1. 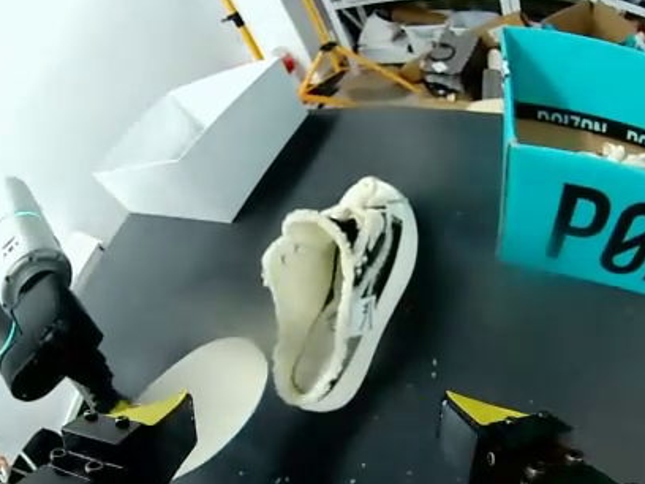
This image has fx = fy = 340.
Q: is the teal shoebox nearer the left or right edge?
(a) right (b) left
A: (a)
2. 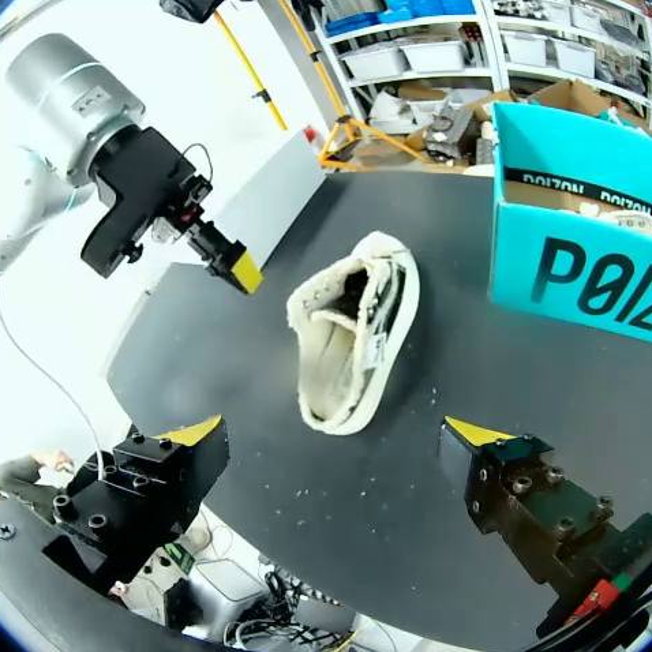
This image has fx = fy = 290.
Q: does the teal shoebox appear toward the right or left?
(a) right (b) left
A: (a)
